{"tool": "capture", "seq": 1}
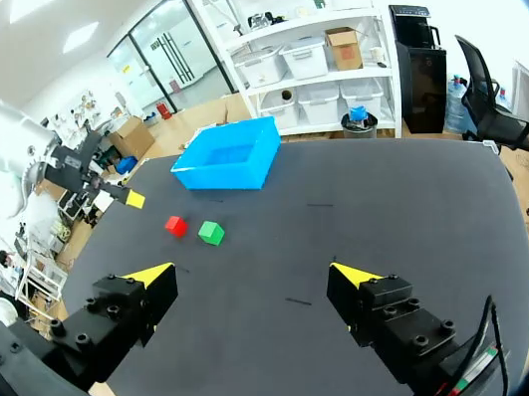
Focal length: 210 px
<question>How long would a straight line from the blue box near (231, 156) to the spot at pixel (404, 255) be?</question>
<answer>Approximately 45.3 cm.</answer>
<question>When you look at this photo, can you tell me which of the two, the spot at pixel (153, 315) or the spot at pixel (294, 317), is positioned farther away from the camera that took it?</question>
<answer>The spot at pixel (294, 317).</answer>
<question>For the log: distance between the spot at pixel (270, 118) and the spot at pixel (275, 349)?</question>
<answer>Approximately 44.1 cm.</answer>
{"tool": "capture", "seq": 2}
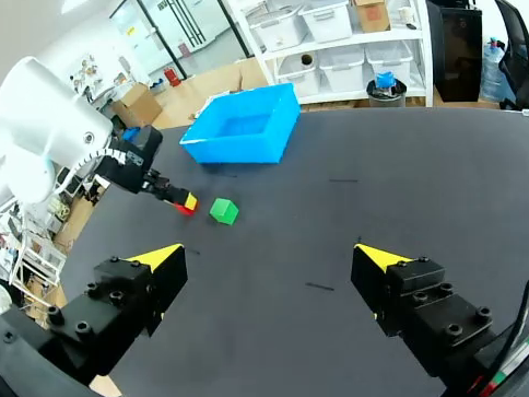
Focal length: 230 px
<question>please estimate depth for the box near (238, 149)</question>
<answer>Approximately 41.8 cm.</answer>
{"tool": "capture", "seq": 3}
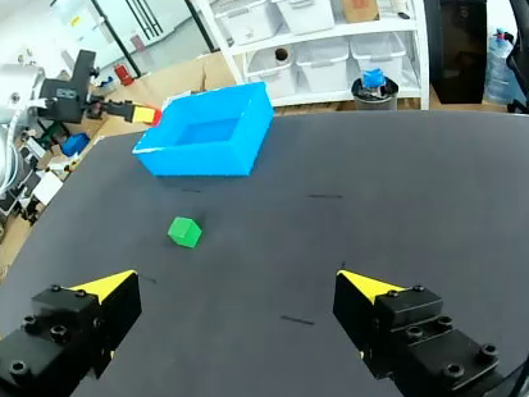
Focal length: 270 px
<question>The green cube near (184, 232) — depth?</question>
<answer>Approximately 34.9 cm.</answer>
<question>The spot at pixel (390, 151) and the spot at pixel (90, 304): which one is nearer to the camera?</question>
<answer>The spot at pixel (90, 304).</answer>
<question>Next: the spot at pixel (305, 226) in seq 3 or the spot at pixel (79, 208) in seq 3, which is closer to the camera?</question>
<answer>The spot at pixel (305, 226) in seq 3.</answer>
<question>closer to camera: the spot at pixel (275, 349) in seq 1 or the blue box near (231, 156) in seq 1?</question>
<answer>The spot at pixel (275, 349) in seq 1.</answer>
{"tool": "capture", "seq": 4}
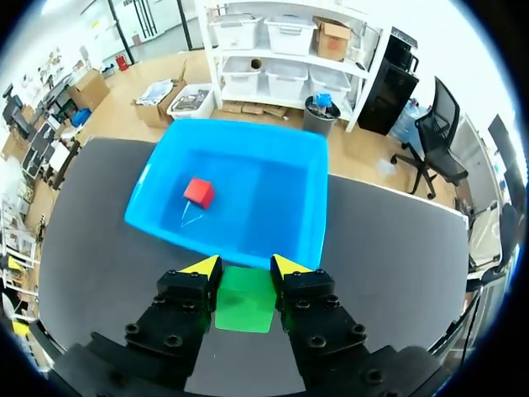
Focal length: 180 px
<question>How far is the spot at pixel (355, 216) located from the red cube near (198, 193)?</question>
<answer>Approximately 22.7 cm.</answer>
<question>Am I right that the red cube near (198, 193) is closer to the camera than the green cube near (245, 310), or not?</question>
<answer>No.</answer>
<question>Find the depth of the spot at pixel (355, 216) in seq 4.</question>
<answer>Approximately 24.3 cm.</answer>
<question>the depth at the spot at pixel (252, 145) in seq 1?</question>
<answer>Approximately 53.6 cm.</answer>
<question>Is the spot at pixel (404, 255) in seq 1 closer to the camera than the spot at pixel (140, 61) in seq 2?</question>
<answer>Yes.</answer>
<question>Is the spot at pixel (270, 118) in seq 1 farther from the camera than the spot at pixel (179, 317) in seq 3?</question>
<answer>Yes.</answer>
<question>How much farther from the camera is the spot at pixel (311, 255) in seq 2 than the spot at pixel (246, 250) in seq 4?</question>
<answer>6.7 cm.</answer>
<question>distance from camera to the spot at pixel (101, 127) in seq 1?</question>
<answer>Approximately 299.4 cm.</answer>
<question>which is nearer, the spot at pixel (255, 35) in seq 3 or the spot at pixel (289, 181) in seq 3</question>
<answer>The spot at pixel (289, 181) in seq 3.</answer>
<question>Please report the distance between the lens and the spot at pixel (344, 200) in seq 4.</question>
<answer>Approximately 25.3 cm.</answer>
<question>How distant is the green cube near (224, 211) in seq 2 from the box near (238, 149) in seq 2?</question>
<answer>Approximately 12.6 cm.</answer>
